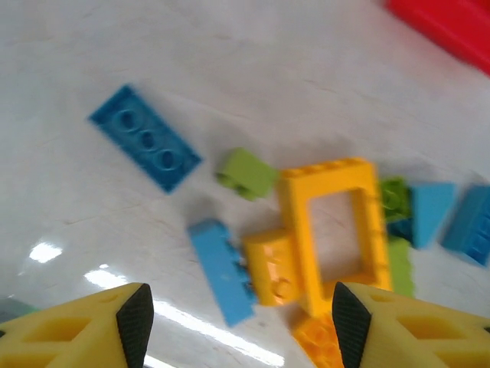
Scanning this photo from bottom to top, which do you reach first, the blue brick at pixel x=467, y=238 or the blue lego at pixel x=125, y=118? the blue brick
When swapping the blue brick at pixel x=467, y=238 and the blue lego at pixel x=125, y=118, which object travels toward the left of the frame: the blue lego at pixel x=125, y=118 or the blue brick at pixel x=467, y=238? the blue brick
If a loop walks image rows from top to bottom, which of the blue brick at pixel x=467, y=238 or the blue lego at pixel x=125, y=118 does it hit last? the blue brick
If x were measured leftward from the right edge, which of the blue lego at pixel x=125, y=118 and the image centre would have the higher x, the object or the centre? the object
